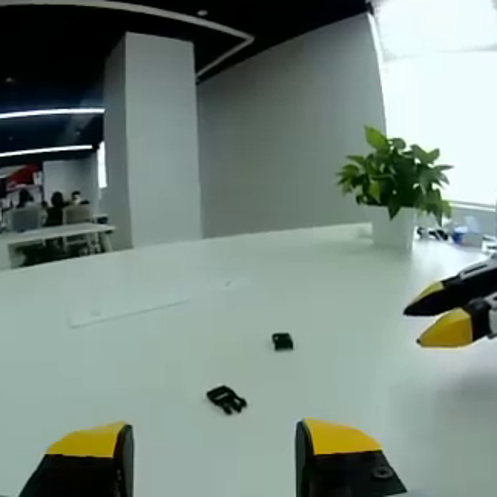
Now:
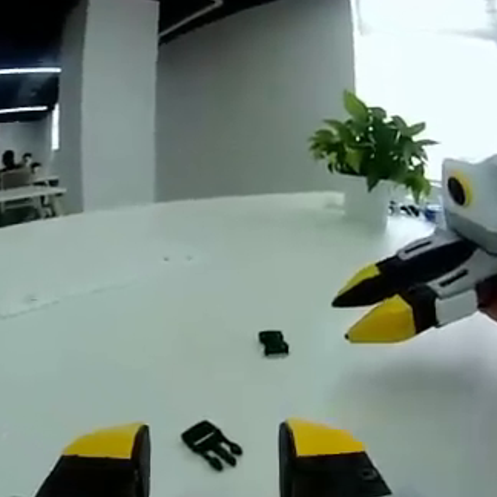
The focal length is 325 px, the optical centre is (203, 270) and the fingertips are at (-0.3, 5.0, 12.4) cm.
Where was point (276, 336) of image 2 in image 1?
[285, 337]
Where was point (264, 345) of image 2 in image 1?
[275, 344]
